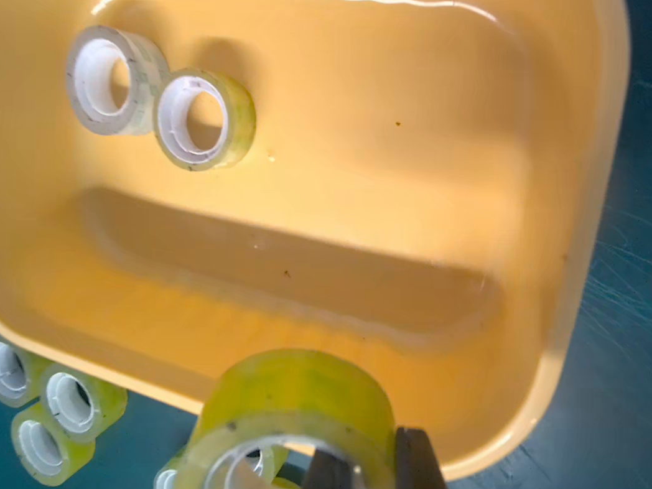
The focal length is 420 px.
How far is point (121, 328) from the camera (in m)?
0.180
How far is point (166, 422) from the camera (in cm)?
25.0
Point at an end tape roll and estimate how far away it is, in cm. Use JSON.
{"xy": [50, 452], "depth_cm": 27.0}
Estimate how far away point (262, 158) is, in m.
0.199
